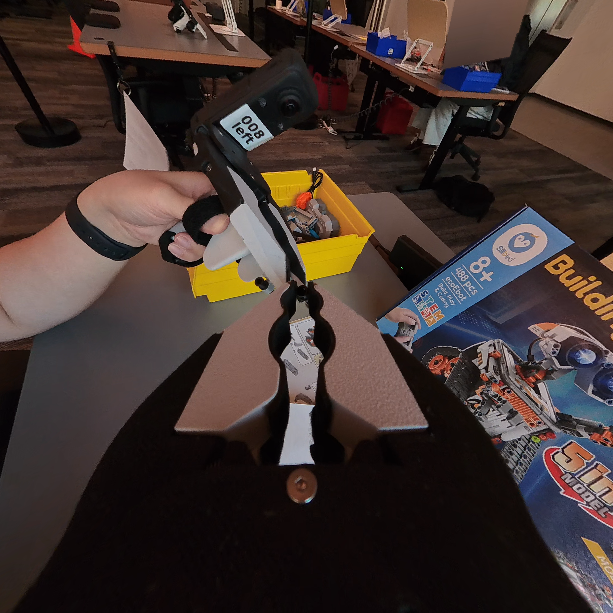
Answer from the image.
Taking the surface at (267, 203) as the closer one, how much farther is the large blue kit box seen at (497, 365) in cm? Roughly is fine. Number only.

5

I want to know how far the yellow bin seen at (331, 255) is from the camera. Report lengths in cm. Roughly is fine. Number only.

43

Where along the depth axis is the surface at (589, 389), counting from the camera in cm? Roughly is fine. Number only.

21

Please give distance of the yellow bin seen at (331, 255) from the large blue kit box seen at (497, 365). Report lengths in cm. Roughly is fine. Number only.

27

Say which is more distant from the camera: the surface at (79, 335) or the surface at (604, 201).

surface at (604, 201)

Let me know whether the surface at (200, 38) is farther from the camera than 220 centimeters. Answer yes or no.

no

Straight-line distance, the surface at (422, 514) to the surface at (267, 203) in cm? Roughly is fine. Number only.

22

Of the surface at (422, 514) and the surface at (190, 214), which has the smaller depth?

surface at (422, 514)

